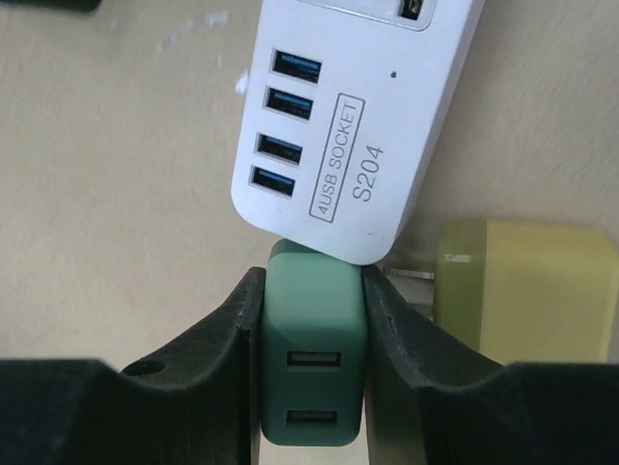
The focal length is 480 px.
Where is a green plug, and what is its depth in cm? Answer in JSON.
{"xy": [313, 319], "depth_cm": 10.7}
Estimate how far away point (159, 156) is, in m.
0.179
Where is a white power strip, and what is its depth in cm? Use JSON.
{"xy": [368, 15], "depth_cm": 10.9}
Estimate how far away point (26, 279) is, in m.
0.229
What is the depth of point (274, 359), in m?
0.107
